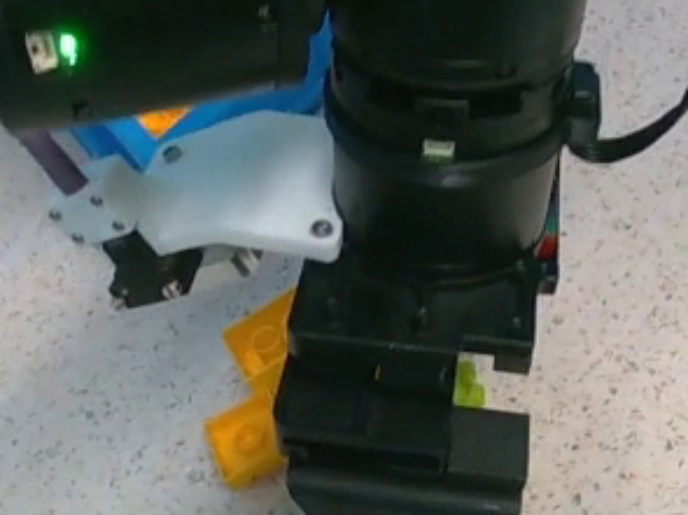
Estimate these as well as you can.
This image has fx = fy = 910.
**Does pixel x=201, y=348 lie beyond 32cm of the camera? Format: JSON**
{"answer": true}

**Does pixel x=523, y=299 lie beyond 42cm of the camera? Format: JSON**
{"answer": false}

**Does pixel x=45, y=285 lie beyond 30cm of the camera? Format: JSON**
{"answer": true}

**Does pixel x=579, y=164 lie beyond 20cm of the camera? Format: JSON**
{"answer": true}

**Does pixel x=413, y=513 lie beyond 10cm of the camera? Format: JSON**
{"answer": true}

